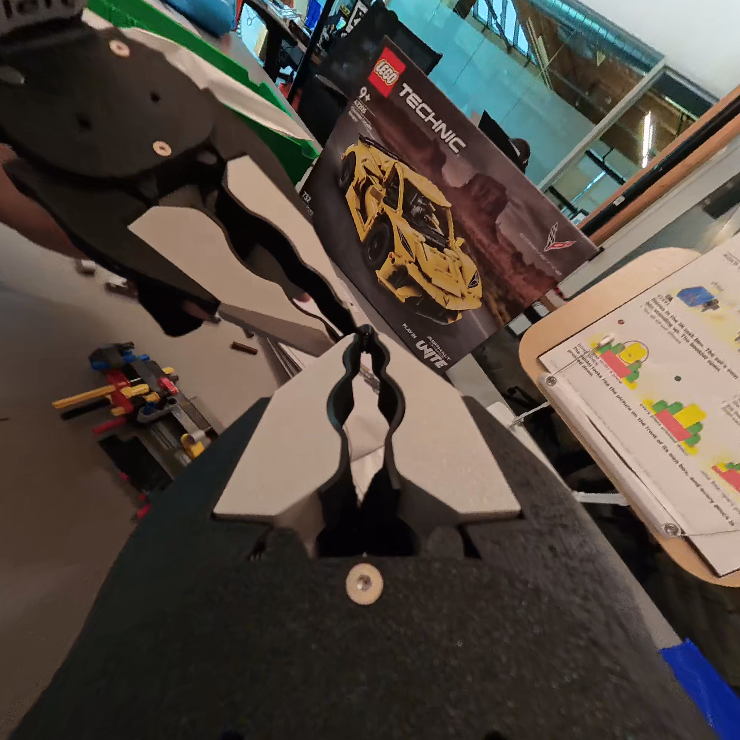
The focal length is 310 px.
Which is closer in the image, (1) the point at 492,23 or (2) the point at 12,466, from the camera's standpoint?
(2) the point at 12,466

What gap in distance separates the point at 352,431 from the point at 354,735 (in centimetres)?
25.4

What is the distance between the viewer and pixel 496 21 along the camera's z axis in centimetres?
367.7

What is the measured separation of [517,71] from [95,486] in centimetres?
516.7

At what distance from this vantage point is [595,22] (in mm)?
3009

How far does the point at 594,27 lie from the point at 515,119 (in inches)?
34.67

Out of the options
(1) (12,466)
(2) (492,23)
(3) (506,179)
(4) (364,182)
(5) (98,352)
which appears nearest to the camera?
(1) (12,466)

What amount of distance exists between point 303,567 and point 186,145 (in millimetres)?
159

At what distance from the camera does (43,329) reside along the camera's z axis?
0.685ft

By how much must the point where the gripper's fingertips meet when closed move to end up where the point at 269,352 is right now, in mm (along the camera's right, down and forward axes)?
(-103, -3, 169)

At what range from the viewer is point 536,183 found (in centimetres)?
350.5

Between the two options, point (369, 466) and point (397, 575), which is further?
point (369, 466)

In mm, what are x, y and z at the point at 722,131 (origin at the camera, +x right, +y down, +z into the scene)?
(2570, -1741, 2263)

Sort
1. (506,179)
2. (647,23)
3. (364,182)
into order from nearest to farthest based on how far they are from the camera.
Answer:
(506,179) < (364,182) < (647,23)

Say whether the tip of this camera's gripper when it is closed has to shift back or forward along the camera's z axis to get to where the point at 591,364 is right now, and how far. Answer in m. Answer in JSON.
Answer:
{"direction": "forward", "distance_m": 0.242}

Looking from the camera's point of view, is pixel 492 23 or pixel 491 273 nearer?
pixel 491 273

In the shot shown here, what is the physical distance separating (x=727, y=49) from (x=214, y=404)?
444.4 centimetres

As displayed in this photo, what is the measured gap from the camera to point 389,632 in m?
0.04

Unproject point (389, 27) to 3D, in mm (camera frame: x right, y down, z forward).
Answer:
(78, -1368, 1239)

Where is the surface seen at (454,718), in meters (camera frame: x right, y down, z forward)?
(0.010, 0.042, 0.038)

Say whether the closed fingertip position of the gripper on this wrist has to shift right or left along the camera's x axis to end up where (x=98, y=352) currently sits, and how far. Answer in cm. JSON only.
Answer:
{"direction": "left", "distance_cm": 17.7}

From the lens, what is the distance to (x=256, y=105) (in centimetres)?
39.7

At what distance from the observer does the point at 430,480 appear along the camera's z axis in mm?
70

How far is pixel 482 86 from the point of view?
374.7 centimetres

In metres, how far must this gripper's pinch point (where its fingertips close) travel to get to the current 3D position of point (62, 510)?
0.19

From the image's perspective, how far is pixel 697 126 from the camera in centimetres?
173.6

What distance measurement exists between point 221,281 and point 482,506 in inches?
4.81
